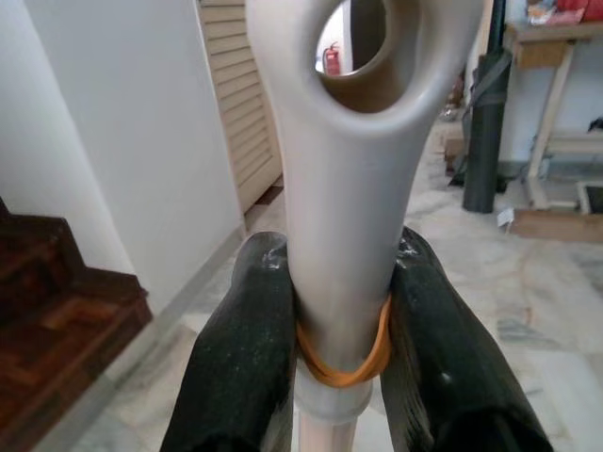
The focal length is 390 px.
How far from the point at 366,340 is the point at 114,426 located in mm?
1121

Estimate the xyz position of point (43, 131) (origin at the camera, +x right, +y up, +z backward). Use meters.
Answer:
(-0.622, 0.219, -0.914)

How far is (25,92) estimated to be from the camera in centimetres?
87.7

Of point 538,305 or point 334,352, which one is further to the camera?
point 538,305

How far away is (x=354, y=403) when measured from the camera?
9.9cm

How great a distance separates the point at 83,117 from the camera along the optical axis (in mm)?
912

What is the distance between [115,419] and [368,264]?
1146mm

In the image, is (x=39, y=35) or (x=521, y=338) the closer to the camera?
(x=39, y=35)

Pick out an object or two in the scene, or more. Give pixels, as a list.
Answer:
- handle (344, 180)

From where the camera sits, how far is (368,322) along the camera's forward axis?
74 mm

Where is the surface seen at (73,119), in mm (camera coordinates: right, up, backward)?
(-538, 242, -893)

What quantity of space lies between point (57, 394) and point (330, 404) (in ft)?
3.405

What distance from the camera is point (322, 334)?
2.99 inches

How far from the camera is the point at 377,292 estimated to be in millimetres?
71

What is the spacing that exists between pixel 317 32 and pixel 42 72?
3.321 feet

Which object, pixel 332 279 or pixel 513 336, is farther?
pixel 513 336

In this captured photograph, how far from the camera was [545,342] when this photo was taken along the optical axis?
1048 mm

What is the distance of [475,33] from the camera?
6.8 cm
